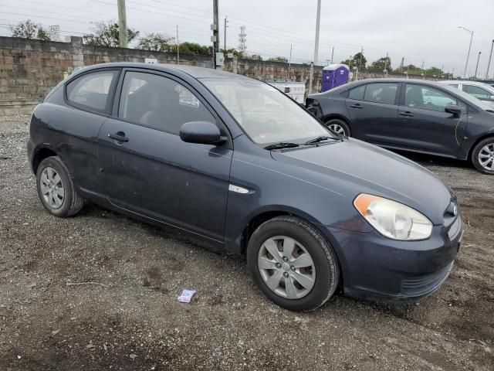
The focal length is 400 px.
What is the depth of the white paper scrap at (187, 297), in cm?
298.3
